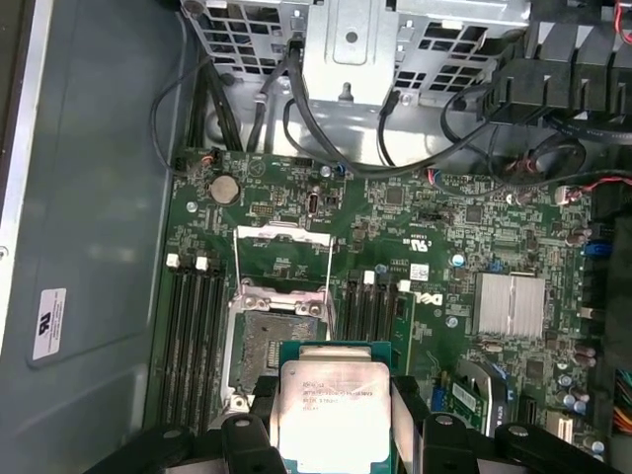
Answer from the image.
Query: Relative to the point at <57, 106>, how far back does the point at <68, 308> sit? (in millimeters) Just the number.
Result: 33
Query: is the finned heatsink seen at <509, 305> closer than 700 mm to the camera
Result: yes
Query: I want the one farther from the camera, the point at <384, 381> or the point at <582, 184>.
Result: point at <582, 184>
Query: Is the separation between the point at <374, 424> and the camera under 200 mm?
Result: yes
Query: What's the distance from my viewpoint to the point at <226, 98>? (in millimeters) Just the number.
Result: 308
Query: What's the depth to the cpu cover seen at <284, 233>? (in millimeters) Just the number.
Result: 283
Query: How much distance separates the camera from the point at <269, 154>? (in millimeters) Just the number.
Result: 288
